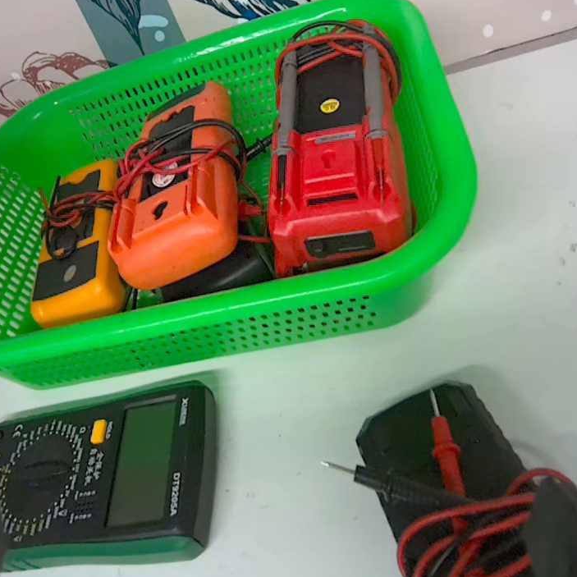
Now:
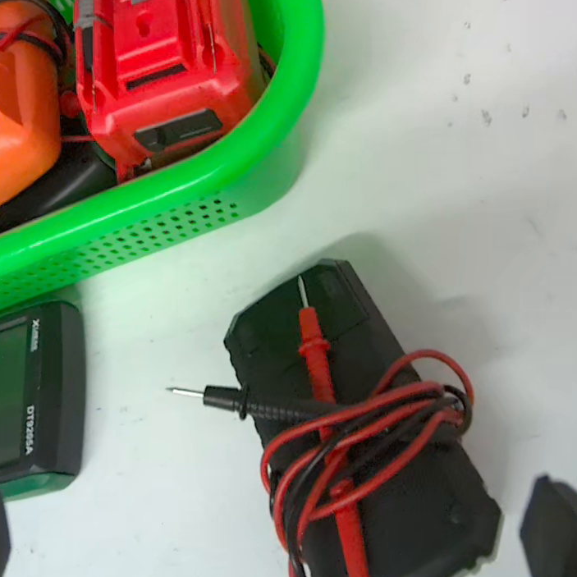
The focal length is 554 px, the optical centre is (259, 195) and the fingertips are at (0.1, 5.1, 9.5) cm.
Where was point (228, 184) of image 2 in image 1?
[375, 293]
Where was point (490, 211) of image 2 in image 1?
out of view
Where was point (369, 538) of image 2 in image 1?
out of view
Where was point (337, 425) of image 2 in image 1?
[472, 517]
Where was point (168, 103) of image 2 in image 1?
[338, 221]
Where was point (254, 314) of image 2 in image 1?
[386, 419]
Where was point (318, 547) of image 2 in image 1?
out of view
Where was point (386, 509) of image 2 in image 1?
out of view
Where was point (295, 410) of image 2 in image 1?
[435, 498]
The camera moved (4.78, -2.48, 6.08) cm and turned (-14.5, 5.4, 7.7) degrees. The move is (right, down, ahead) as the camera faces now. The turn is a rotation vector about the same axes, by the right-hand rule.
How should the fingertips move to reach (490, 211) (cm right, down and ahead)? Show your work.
Match in image 1: out of view, so can't triangulate
Depth ≈ 25.7 cm
Right of the camera = (x − centre x) × depth / focal length = (490 − 259) × 25.7 / 554 = 10.7 cm
Down from the camera = (y − centre y) × depth / focal length = (211 − 195) × 25.7 / 554 = 0.7 cm
From the fingertips = (right, down, depth) − fingertips = (10.7, 0.7, 25.7) − (0.1, 5.1, 9.5) = (10.6, -4.4, 16.2) cm
Between the fingers? no
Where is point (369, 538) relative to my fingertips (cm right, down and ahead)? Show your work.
Match in image 1: out of view, so can't triangulate
Depth ≈ 18.1 cm
Right of the camera ≈ 3.6 cm
Down from the camera ≈ 10.5 cm
From the fingertips = (right, down, depth) − fingertips = (3.6, 10.5, 18.1) − (0.1, 5.1, 9.5) = (3.5, 5.4, 8.6) cm
Between the fingers? no
